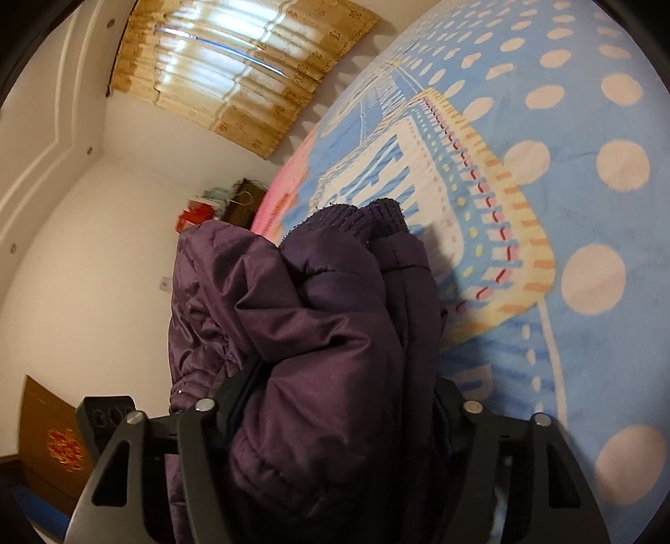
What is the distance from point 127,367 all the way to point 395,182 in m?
2.067

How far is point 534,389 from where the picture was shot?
0.068m

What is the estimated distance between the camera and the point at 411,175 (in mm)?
192

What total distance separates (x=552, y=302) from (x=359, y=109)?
550mm

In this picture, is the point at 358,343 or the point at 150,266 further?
the point at 150,266

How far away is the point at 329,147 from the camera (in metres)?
0.499

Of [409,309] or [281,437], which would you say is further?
[409,309]

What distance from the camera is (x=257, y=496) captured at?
52 millimetres

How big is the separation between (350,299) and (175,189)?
2.833m

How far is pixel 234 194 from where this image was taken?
76.27 inches

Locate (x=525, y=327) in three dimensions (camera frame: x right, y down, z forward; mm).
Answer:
(74, 15, 81)

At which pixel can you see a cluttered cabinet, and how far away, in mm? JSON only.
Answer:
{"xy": [226, 205], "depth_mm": 1935}

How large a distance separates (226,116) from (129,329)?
179.3cm

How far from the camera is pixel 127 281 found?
1571mm

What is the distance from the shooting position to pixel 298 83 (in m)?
1.340

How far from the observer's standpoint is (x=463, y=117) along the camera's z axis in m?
0.155

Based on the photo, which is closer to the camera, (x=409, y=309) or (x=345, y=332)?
(x=345, y=332)

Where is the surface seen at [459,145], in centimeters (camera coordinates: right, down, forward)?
(8.8, -10.3, 15.1)
